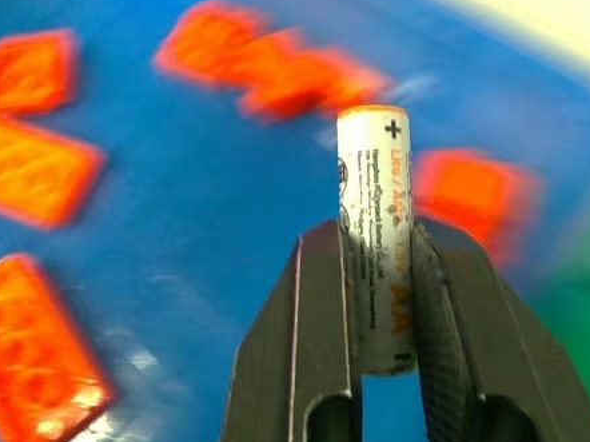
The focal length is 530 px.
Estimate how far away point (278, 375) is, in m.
0.062
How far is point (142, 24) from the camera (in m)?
0.228
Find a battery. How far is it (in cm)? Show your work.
Location: (375, 183)
Edges: (372, 105), (382, 374)
Span in the image = √((382 − 372)² + (374 − 105)²) = 269 px
Real span ≈ 4.5 cm
Depth = focal length × real span / span in the image = 530 × 4.5 / 269 = 8.9 cm
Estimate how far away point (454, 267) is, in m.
0.076
